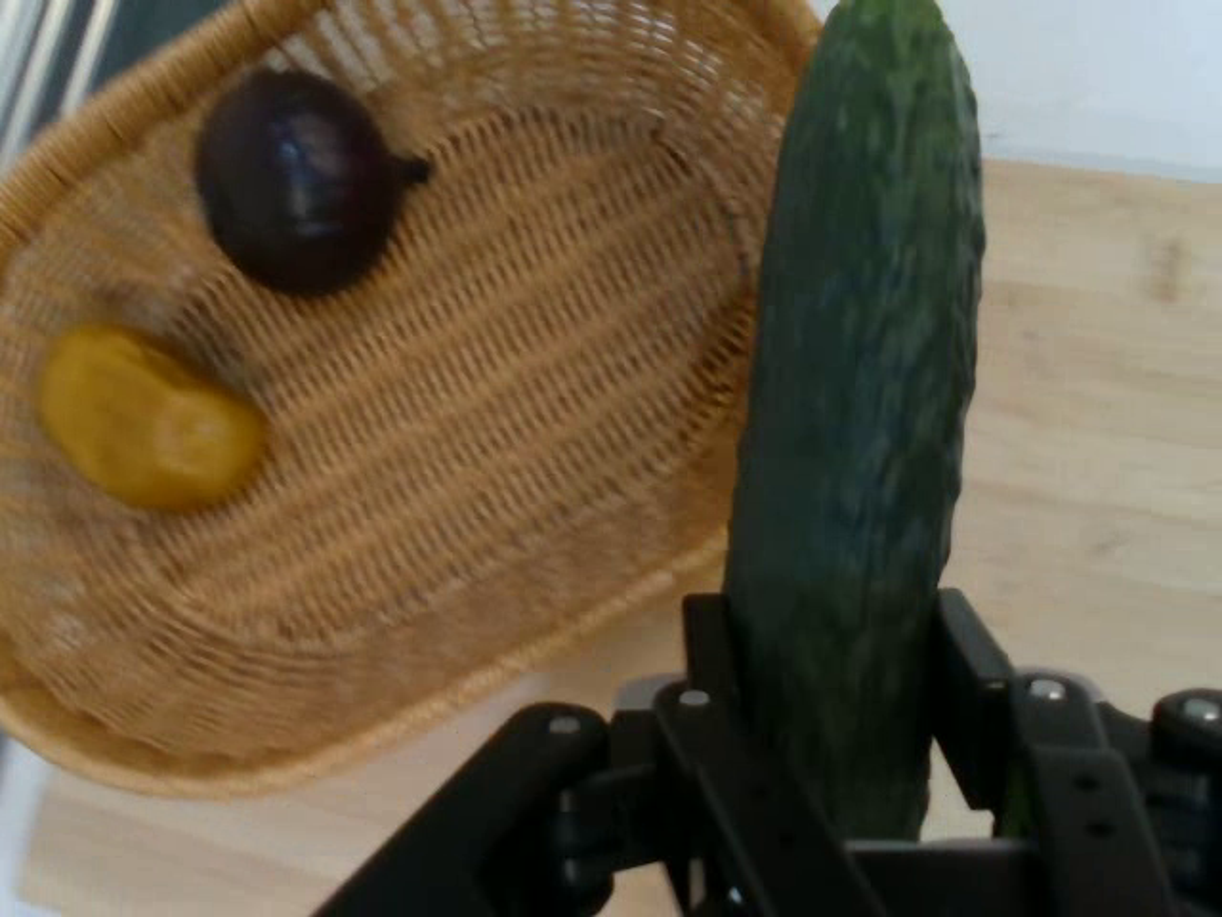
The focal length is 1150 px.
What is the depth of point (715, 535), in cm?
34.7
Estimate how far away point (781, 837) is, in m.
0.103
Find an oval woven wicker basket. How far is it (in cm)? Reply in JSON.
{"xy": [516, 442], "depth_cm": 43.8}
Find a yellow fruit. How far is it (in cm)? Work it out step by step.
Pixel: (149, 423)
Endpoints: (47, 361), (245, 491)
Span in pixels = √((245 − 47)² + (491 − 361)²) = 237 px
Real span ≈ 8.6 cm
Distance from the camera = focal length × real span / span in pixels = 1150 × 8.6 / 237 = 41.7 cm
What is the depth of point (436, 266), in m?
0.458
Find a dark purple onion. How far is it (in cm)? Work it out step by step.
Pixel: (298, 178)
Endpoints: (229, 257), (362, 109)
Span in pixels = √((362 − 229)² + (257 − 109)²) = 199 px
Real span ≈ 7.2 cm
Distance from the camera = focal length × real span / span in pixels = 1150 × 7.2 / 199 = 41.6 cm
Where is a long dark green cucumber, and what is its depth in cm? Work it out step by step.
Pixel: (854, 383)
Endpoints: (749, 403), (963, 427)
Span in pixels = √((963 − 749)² + (427 − 403)²) = 215 px
Real span ≈ 3.0 cm
Distance from the camera = focal length × real span / span in pixels = 1150 × 3.0 / 215 = 16.0 cm
